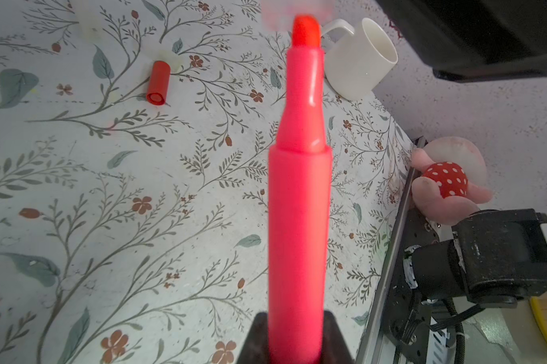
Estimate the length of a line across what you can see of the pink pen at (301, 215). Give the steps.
Real size ≈ 1.4 cm
Edges: (268, 214), (328, 216)
Size in the image = sqrt((328 - 268)^2 + (216 - 214)^2) = 60 px
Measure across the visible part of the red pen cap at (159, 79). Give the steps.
Real size ≈ 4.0 cm
Edges: (154, 104), (164, 62)
Size in the image = sqrt((164 - 154)^2 + (104 - 62)^2) = 43 px
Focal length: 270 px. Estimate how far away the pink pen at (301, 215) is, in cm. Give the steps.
Distance from the camera = focal length * real size / size in the image = 270 * 1.4 / 60 = 6.3 cm
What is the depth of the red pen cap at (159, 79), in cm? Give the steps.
Distance from the camera = focal length * real size / size in the image = 270 * 4.0 / 43 = 25.1 cm
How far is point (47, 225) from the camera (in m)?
0.173
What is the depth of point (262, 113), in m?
0.327
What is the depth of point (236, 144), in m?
0.285
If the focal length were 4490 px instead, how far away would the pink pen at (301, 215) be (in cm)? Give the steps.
Distance from the camera = focal length * real size / size in the image = 4490 * 1.4 / 60 = 104.8 cm
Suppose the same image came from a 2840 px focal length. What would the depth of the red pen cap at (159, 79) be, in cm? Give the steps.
Distance from the camera = focal length * real size / size in the image = 2840 * 4.0 / 43 = 264.2 cm
